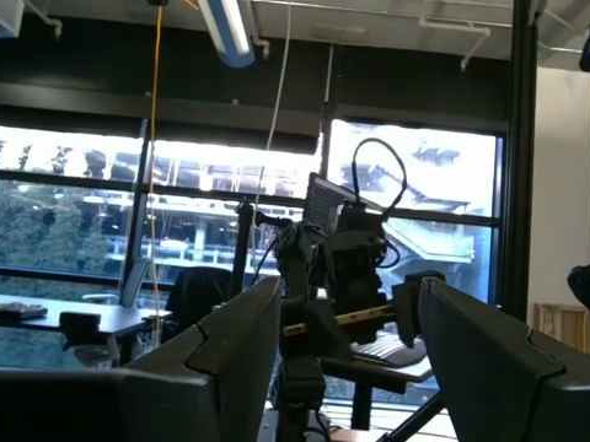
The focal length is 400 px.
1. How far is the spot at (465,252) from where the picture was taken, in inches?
134.5 inches.
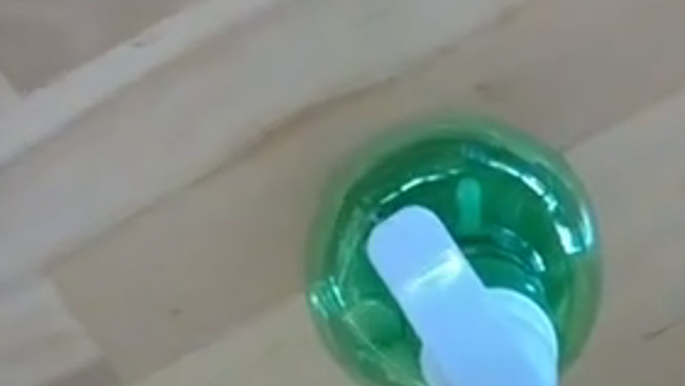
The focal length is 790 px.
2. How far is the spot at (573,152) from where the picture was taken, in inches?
10.3 inches.
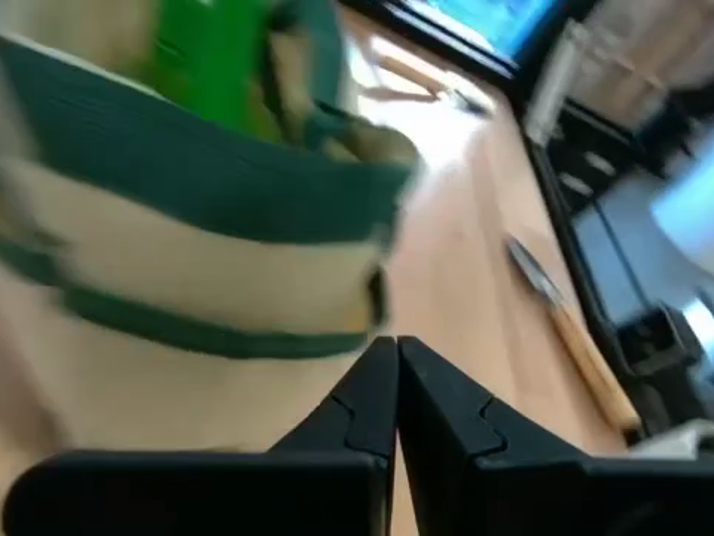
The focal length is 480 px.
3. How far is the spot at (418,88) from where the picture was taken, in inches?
21.2 inches.
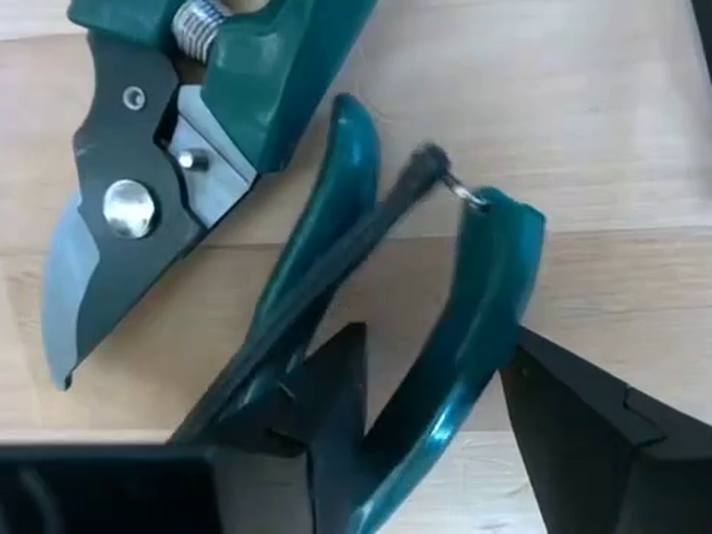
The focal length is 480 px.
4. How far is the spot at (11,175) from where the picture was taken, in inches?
4.1 inches.
